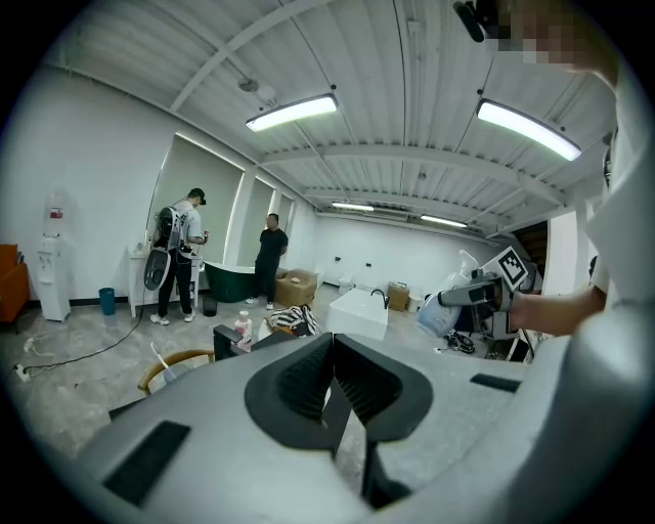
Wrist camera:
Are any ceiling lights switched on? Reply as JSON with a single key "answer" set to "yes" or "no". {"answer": "yes"}
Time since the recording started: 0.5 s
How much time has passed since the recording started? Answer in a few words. 0.5 seconds
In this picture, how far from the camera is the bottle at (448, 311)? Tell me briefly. 0.7 feet or so.
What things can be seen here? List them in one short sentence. There are people, a water dispenser, a blue bin, an orange chair, a green bathtub, cardboard boxes, a white basin with a black tap, and a black-and-grey gripper.
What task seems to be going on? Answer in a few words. Unclear, perhaps testing hand-held grippers
